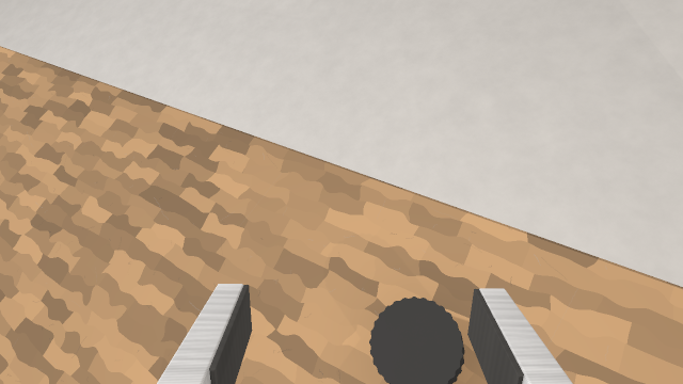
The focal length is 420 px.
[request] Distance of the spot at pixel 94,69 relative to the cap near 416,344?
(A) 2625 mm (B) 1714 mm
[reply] B
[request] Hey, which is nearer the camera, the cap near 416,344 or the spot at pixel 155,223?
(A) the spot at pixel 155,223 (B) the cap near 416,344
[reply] B
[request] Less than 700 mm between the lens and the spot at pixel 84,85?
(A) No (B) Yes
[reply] B
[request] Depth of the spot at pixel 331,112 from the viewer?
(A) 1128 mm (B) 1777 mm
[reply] A
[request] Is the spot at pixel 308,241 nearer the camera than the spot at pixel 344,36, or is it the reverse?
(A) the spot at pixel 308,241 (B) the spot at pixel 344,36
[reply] A
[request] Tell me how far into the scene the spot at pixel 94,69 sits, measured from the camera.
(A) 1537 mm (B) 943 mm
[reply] A
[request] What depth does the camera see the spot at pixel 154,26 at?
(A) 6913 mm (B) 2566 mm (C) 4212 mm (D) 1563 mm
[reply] D
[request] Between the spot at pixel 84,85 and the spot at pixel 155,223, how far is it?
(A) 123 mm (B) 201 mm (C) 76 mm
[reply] B
